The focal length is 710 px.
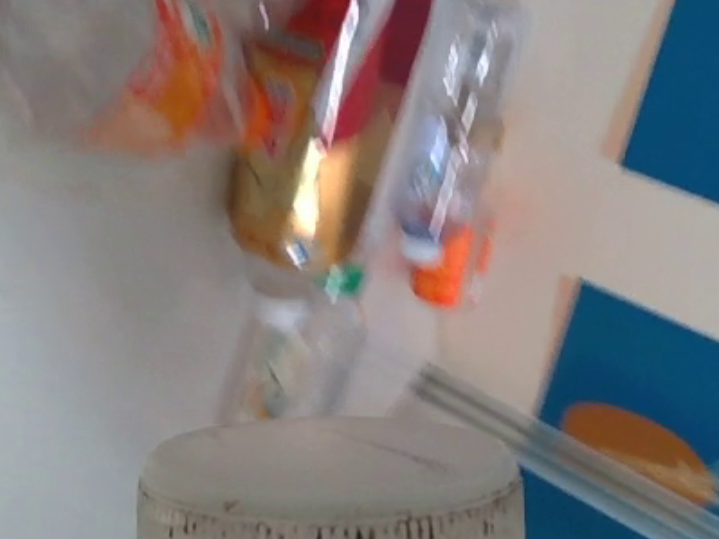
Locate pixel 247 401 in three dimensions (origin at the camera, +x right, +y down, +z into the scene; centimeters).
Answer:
(-6.8, 8.0, 42.2)

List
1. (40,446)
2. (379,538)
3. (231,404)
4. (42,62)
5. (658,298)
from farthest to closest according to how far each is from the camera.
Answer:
(658,298)
(231,404)
(40,446)
(42,62)
(379,538)

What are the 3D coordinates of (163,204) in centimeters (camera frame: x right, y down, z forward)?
(-8.8, -2.9, 31.3)

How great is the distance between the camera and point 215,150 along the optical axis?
329 mm

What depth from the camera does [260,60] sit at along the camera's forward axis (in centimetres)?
30.0

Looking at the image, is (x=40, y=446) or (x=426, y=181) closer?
(x=40, y=446)

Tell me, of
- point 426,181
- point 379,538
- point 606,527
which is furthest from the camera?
point 606,527

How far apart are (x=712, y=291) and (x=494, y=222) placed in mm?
178

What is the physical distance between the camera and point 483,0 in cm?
45.4

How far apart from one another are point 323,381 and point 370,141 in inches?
6.12

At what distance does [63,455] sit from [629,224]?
42.4 centimetres

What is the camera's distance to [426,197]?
1.679 ft

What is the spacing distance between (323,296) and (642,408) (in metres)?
0.413

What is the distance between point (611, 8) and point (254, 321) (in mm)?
284

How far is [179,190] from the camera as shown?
1.046 feet

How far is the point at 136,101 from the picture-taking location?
202 mm

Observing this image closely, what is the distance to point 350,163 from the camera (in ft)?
1.020

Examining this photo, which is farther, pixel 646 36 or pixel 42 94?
pixel 646 36

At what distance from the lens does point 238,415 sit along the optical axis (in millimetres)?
428

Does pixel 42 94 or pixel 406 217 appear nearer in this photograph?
pixel 42 94

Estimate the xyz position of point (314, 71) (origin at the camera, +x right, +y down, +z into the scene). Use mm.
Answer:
(-19, -79, 290)

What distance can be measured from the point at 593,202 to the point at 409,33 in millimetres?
294

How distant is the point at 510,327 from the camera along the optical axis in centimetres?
71.3
